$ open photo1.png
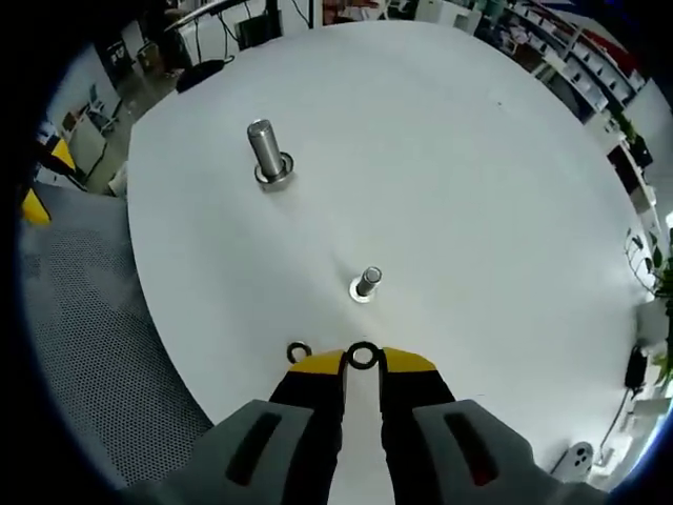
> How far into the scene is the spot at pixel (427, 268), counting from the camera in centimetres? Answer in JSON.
{"answer_cm": 18.3}
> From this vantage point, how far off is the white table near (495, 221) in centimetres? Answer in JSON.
{"answer_cm": 20.1}
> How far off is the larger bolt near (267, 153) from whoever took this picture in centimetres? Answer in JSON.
{"answer_cm": 15.3}
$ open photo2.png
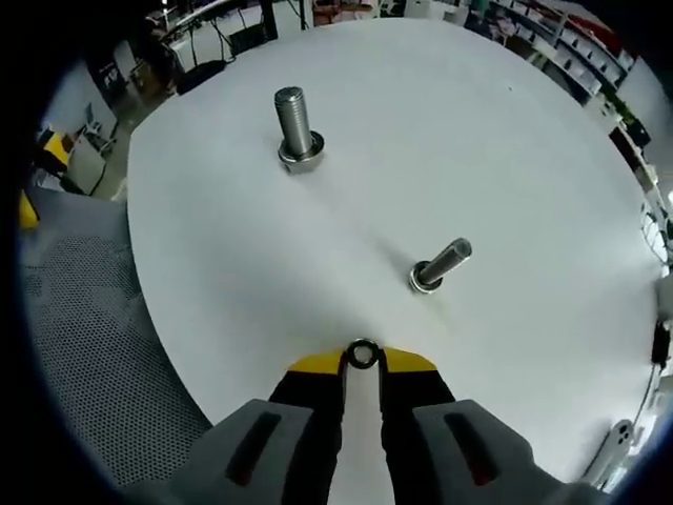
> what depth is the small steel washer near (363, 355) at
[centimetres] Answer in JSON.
{"answer_cm": 12.5}
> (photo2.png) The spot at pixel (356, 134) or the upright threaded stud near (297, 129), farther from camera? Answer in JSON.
{"answer": "spot at pixel (356, 134)"}
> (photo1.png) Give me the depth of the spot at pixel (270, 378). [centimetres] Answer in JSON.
{"answer_cm": 14.9}
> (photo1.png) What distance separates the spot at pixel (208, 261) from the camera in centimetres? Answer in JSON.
{"answer_cm": 17.3}
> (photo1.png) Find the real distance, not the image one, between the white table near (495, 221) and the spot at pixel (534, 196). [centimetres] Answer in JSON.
{"answer_cm": 10.7}
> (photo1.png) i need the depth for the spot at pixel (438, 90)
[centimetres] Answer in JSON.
{"answer_cm": 26.8}
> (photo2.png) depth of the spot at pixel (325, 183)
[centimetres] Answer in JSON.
{"answer_cm": 16.7}
